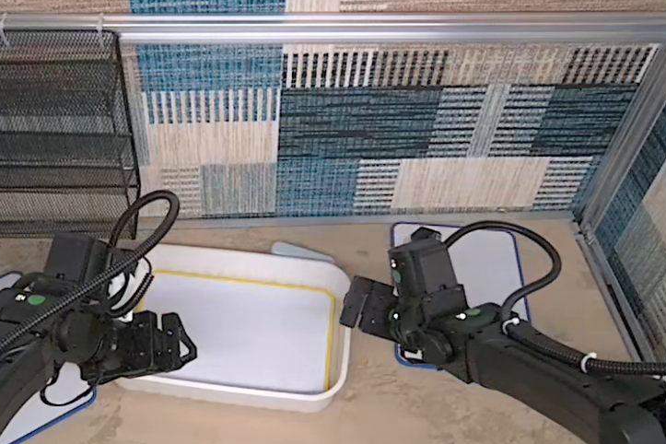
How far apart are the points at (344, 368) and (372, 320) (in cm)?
11.2
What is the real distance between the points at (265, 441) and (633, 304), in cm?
67.5
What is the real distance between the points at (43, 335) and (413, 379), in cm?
62.0
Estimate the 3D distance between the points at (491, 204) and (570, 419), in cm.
75.9
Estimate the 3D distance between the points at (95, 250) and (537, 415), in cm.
68.0
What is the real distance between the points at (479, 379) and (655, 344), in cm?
60.7
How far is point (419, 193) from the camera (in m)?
1.242
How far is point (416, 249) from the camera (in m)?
0.755
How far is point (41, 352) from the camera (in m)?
0.586
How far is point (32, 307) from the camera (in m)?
0.624
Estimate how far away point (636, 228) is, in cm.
114.3
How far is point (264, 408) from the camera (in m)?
0.979
